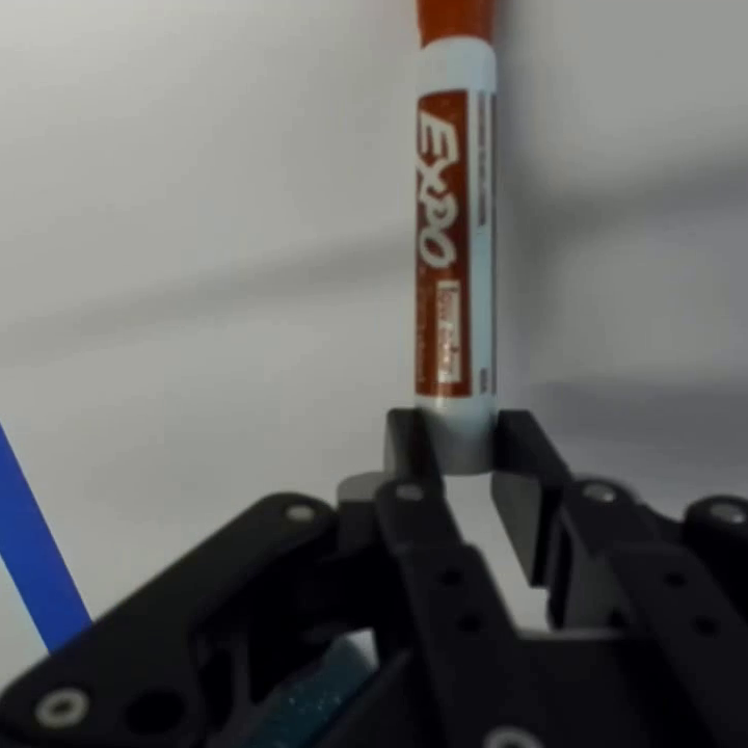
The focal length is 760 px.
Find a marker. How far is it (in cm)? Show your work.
Position in the image: (459, 65)
Edges: (415, 237), (493, 237)
Span in pixels = 493 - 415 = 78 px
True span ≈ 1.7 cm
Distance = focal length × true span / span in pixels = 760 × 1.7 / 78 = 16.6 cm
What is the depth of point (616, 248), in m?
0.19
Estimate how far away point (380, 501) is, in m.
0.13
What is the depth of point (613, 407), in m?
0.20
